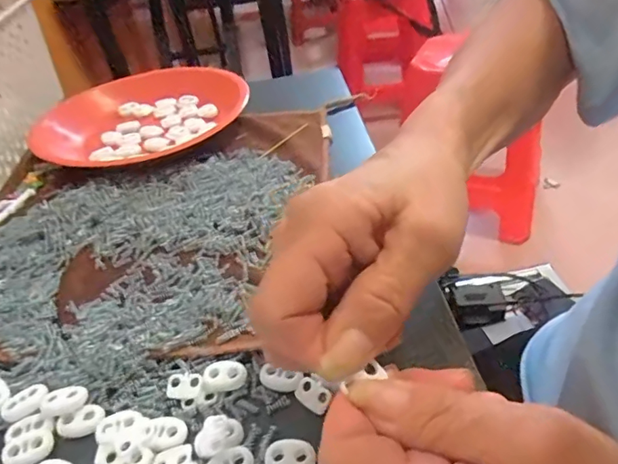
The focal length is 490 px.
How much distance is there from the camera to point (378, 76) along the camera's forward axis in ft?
7.015

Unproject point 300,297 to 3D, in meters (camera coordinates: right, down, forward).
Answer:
(-0.003, 0.023, 0.168)

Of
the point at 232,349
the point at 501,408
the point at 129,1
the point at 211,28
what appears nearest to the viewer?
the point at 501,408

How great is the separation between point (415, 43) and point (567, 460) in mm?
2242

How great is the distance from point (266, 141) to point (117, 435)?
0.890 ft

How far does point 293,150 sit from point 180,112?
146mm

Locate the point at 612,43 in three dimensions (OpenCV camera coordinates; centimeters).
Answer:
(17.1, -10.6, 27.2)

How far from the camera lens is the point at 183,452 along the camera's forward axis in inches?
8.80

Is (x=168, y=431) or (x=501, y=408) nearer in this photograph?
(x=501, y=408)

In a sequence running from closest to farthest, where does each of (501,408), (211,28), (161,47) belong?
(501,408) → (161,47) → (211,28)

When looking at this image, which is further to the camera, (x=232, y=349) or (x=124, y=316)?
(x=124, y=316)

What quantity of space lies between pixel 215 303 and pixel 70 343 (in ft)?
0.266

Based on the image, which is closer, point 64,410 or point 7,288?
point 64,410

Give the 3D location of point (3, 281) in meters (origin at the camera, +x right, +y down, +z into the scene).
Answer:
(-0.200, 0.033, 0.324)

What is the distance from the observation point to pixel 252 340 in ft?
0.868

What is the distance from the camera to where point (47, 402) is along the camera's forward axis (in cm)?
24.7

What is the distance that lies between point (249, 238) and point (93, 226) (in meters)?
0.121

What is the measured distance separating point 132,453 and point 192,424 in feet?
0.093

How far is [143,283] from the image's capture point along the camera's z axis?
1.020 ft

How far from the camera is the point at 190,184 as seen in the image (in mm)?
385

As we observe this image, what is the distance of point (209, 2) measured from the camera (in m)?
1.362

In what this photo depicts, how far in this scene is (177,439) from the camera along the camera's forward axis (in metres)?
0.229

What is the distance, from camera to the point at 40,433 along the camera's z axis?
0.238 metres
